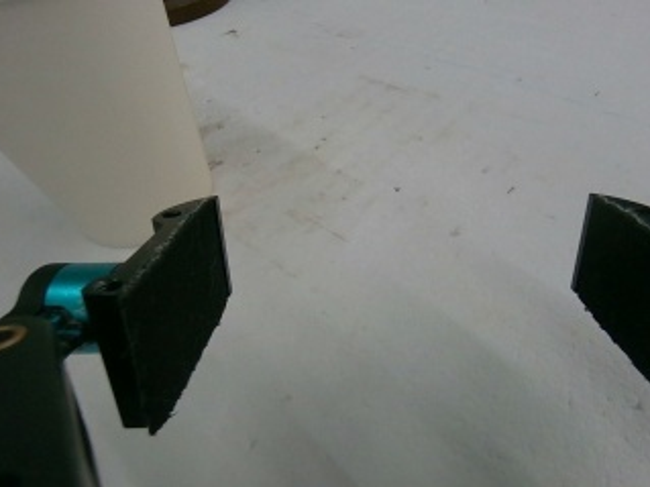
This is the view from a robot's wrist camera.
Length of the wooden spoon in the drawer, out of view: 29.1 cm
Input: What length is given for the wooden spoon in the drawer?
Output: 29.1 cm
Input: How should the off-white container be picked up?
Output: Grip it gently by its sides and keep it upright in case there is something inside.
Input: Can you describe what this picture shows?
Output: Two black gripper fingers, one with a shiny teal part behind it, are held open over a scuffed white surface, with a smooth off-white container at the upper left and the edge of something brown at the top.
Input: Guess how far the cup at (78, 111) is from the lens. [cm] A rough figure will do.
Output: 13
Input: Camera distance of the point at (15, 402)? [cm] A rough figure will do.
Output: 5
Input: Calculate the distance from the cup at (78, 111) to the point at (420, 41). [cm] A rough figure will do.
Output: 20
